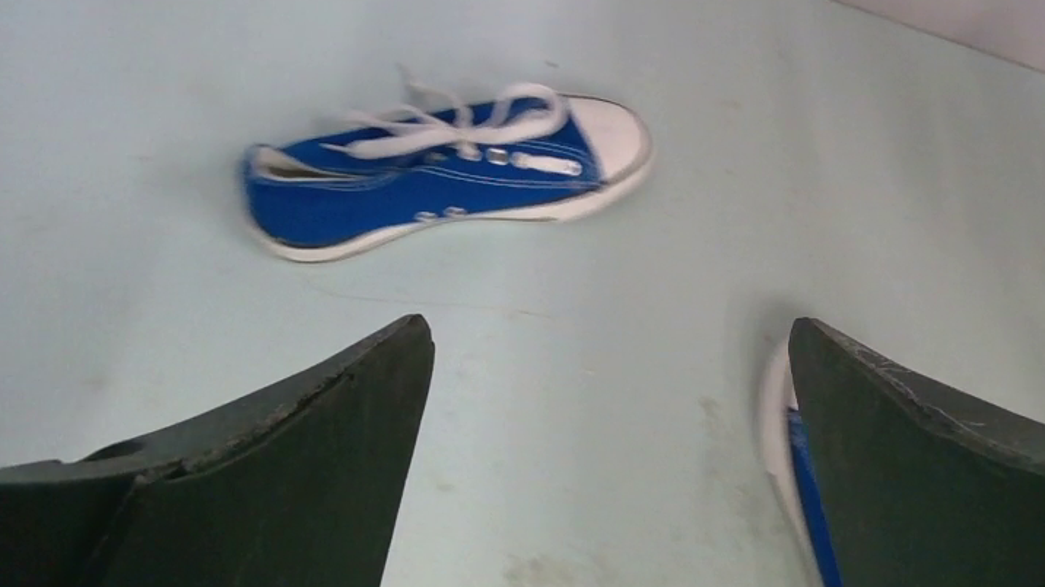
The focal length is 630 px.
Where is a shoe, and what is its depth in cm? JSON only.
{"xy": [530, 156], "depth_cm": 37.3}
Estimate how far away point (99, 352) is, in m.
0.308
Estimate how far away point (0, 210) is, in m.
0.321
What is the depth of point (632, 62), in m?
0.509
